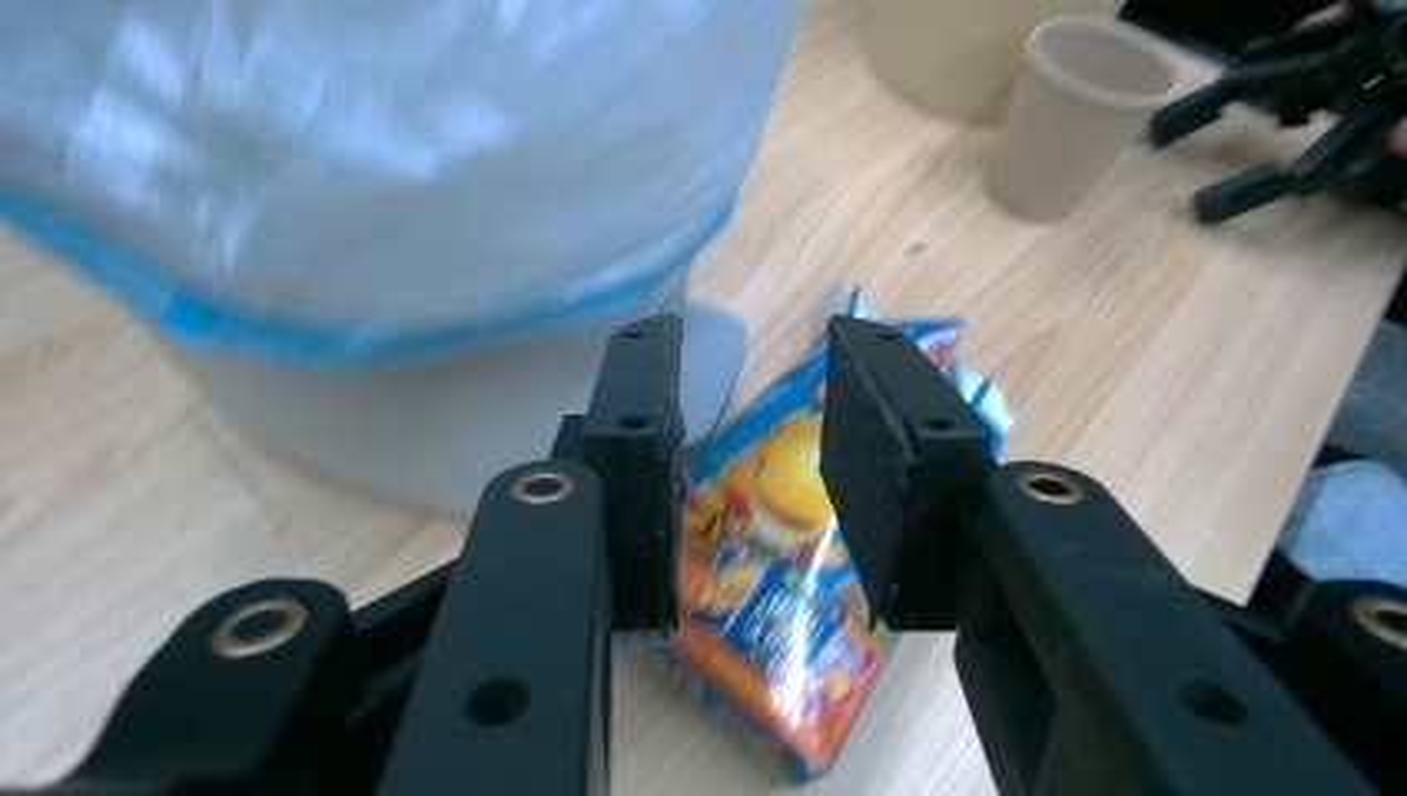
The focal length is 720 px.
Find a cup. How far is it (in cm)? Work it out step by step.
Position in the image: (1083, 97)
Opposite edges: (1022, 74), (1115, 154)
Apparent size = √((1115 - 1022)² + (154 - 74)²) = 123 px
Real size ≈ 6.1 cm
Distance = focal length × real size / apparent size = 720 × 6.1 / 123 = 35.7 cm
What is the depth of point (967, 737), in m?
0.240
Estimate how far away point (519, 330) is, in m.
0.151
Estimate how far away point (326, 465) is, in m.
0.269
